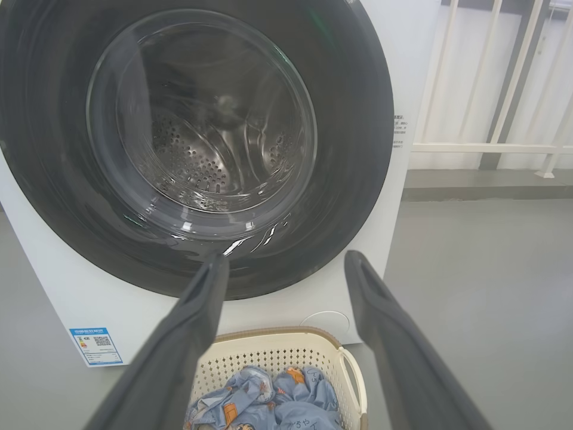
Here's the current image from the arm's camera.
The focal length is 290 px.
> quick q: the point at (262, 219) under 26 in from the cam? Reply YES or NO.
YES
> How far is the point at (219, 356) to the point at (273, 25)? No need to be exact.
around 20 in
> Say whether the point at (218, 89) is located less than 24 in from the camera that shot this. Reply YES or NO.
YES
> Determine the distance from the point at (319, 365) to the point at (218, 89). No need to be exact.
around 19 in
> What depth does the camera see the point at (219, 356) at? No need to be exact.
around 20 in
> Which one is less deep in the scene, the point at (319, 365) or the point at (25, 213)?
the point at (25, 213)
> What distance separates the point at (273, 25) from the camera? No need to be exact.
around 12 in
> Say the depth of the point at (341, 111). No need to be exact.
around 14 in
